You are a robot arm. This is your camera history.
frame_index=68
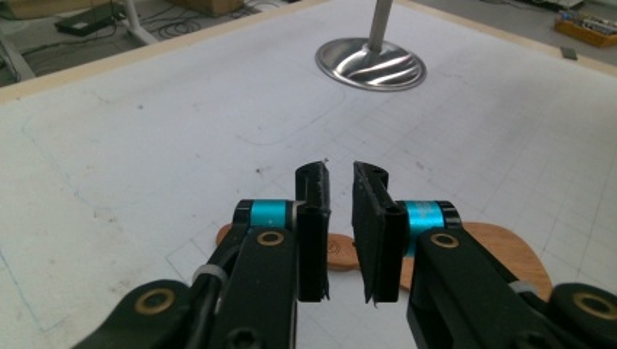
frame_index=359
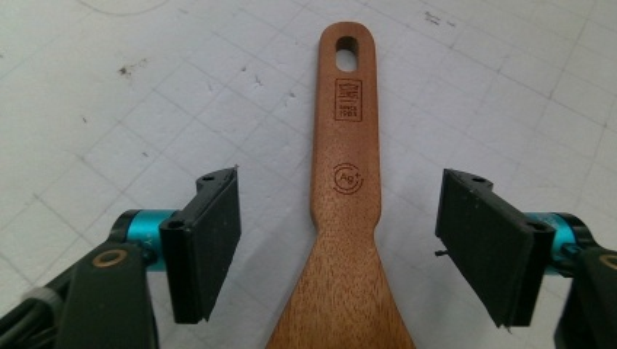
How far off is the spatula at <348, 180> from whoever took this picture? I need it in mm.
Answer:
112
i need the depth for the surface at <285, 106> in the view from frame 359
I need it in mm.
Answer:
134
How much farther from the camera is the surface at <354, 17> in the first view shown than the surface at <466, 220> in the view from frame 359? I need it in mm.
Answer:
456
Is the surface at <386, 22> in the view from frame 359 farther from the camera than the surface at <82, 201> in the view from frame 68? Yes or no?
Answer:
no
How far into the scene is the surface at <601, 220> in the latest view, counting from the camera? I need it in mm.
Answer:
119
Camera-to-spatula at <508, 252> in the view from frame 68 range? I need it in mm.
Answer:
225
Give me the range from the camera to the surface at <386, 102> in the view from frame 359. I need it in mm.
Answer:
136
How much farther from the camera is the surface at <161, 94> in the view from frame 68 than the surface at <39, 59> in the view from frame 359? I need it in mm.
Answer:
201
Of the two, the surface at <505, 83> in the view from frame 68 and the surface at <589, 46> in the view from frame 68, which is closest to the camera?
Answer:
surface at <505, 83> in the view from frame 68
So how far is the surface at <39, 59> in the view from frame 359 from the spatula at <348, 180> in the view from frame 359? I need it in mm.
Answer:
147
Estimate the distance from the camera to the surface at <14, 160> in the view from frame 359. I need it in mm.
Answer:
122
